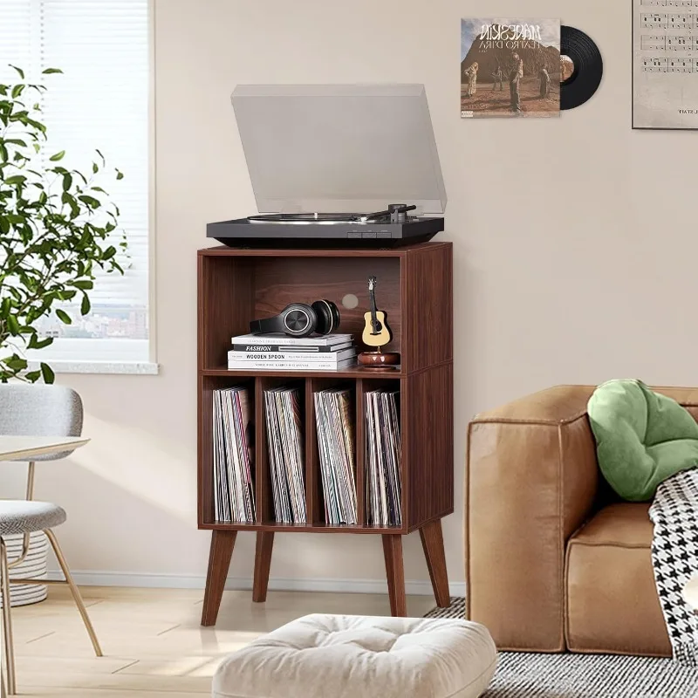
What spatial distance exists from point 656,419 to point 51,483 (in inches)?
95.6

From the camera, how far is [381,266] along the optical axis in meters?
6.79

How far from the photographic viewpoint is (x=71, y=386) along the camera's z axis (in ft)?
23.9

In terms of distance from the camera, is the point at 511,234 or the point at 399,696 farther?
the point at 511,234

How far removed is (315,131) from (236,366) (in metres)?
0.85

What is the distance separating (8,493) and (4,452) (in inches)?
118

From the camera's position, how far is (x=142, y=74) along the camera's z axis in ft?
23.4

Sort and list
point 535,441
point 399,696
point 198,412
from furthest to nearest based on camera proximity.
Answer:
point 198,412, point 535,441, point 399,696

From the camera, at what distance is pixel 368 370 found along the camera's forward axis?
6.24 metres

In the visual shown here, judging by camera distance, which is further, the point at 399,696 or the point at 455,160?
the point at 455,160

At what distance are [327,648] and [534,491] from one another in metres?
1.08

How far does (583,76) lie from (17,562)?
7.95ft

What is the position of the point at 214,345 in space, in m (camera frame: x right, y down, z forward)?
(-0.41, -0.01, 6.43)

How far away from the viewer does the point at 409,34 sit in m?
6.83

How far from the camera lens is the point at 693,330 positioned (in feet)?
21.9

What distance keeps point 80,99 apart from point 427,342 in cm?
163

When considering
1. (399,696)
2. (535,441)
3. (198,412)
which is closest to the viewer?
(399,696)

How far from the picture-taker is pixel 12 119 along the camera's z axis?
21.6ft

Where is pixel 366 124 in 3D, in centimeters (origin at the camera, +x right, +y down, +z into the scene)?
(6, -70, 658)

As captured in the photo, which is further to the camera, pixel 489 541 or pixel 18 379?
pixel 18 379

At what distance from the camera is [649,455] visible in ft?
18.5

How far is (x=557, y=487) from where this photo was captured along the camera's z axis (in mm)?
5191

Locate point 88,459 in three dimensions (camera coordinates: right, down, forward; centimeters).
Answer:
(-90, 38, 727)
